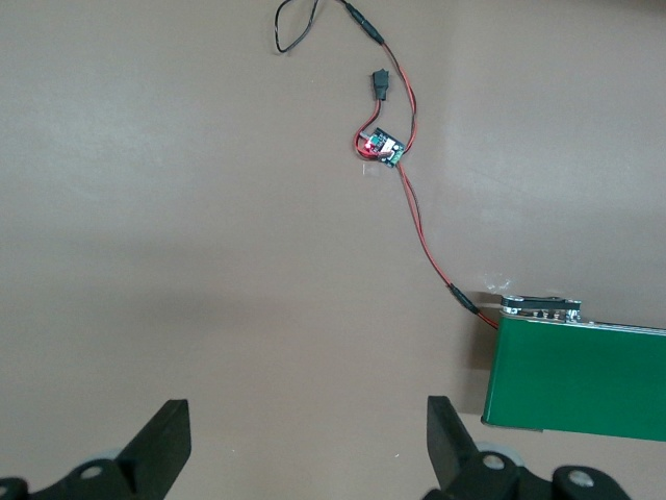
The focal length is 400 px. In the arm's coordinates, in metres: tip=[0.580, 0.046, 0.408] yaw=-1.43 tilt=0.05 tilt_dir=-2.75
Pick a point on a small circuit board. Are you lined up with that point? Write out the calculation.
Small circuit board: pixel (389, 150)
Where the gripper would land: (325, 257)
Error right in the picture ≈ 0.090 m
Error up in the picture ≈ 0.147 m
Picture right, in the arm's axes = (cos(yaw), sin(yaw)) = (cos(-1.43), sin(-1.43)) = (0.140, -0.990)
Picture up, in the arm's axes = (-sin(yaw), cos(yaw)) = (0.990, 0.140)
Move = error right * picture right + error up * picture up = 0.090 * (0.140, -0.990) + 0.147 * (0.990, 0.140) = (0.158, -0.069) m
Goal = tip + move = (0.580, 0.046) + (0.158, -0.069) = (0.738, -0.023) m
Length of the move = sqrt(0.158^2 + (-0.069)^2) = 0.172 m
Lined up (within 0.02 m)? 0.172 >= 0.02, so no
